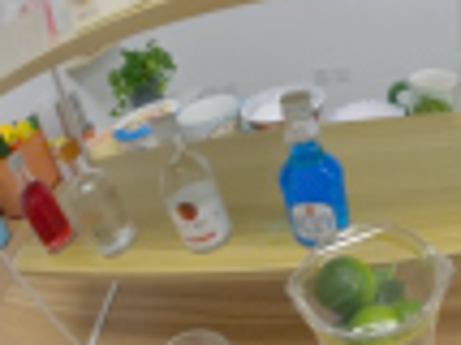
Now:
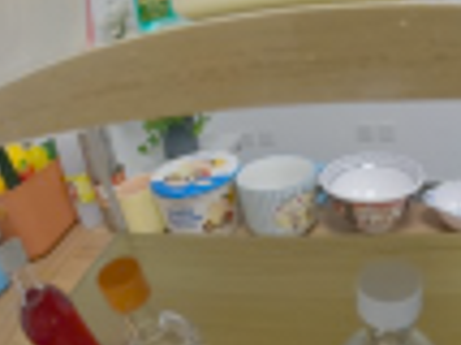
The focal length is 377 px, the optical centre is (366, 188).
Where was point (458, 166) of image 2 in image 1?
hidden
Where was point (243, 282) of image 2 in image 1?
[156, 172]
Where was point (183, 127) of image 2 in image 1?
[148, 88]
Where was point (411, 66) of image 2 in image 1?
[104, 40]
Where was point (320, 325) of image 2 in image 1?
hidden
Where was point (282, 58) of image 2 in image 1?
[84, 45]
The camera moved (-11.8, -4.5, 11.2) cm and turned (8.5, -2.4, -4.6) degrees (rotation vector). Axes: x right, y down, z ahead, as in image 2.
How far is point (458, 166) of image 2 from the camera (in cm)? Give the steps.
Same point in image 1: hidden, so can't triangulate
Depth by eye: about 206.3 cm
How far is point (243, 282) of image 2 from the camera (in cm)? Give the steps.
Same point in image 1: (156, 172)
Lens distortion: too large to triangulate
Depth by eye: about 24.5 cm
